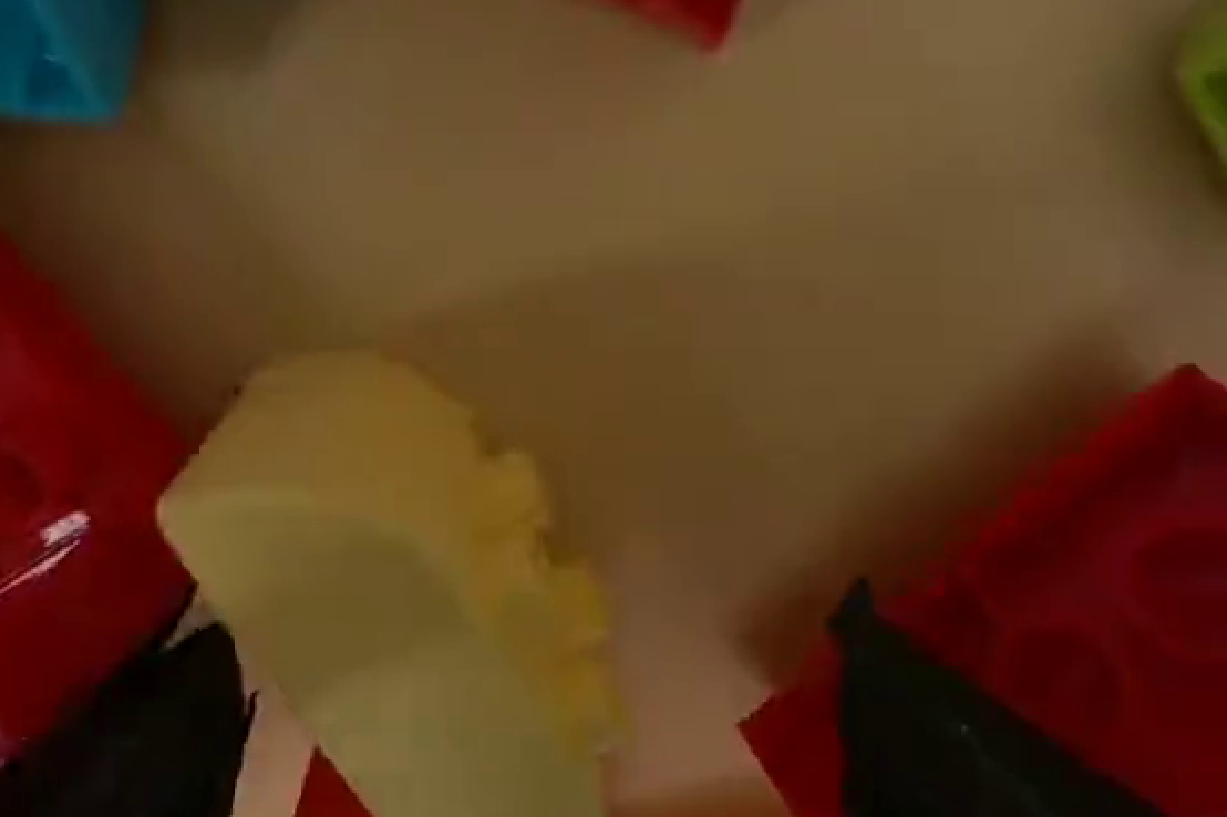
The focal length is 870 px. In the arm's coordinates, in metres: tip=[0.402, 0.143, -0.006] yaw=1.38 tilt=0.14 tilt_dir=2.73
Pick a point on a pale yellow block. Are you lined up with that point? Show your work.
Pale yellow block: pixel (344, 519)
Where the gripper would land: (541, 669)
Error right in the picture ≈ -0.016 m
Error up in the picture ≈ 0.027 m
Picture right, in the arm's axes = (cos(yaw), sin(yaw)) = (cos(1.38), sin(1.38)) = (0.190, 0.982)
Picture up, in the arm's axes = (-sin(yaw), cos(yaw)) = (-0.982, 0.190)
Move = error right × picture right + error up × picture up = -0.016 × (0.190, 0.982) + 0.027 × (-0.982, 0.190) = (-0.030, -0.011) m
Target = tip + move = (0.402, 0.143) + (-0.030, -0.011) = (0.372, 0.132) m
Length of the move = √((-0.030)² + (-0.011)²) = 0.032 m
Lined up (within 0.02 m)? 0.032 ≥ 0.02, so no
